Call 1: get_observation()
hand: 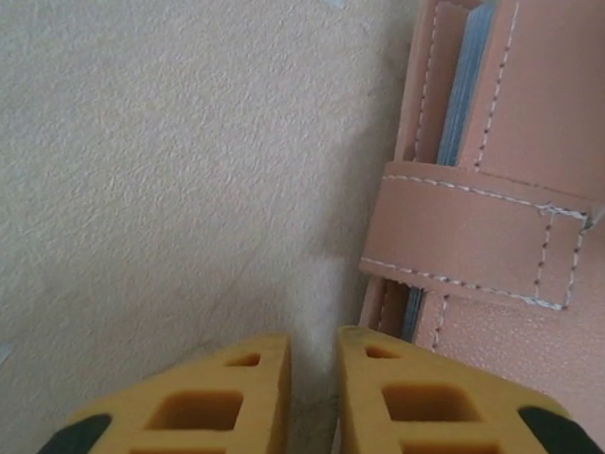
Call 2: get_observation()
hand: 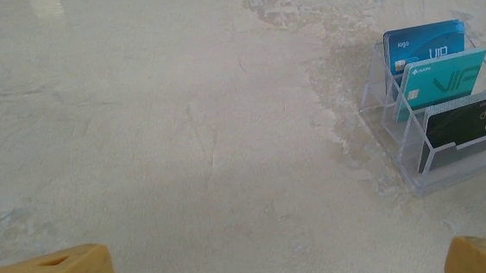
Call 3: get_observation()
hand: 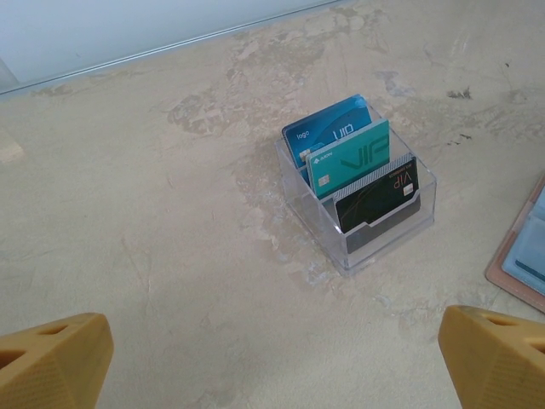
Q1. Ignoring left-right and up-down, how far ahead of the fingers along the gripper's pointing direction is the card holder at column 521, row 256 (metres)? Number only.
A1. 0.158

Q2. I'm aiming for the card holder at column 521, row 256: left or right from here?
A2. right

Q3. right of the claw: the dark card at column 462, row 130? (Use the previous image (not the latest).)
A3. yes

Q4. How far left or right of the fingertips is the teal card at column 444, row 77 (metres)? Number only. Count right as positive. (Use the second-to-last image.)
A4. +0.145

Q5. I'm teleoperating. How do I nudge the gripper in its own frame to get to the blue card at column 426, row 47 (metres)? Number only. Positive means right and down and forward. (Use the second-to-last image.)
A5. +0.132, -0.009, +0.227

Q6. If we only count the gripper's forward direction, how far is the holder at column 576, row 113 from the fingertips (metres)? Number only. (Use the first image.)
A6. 0.018

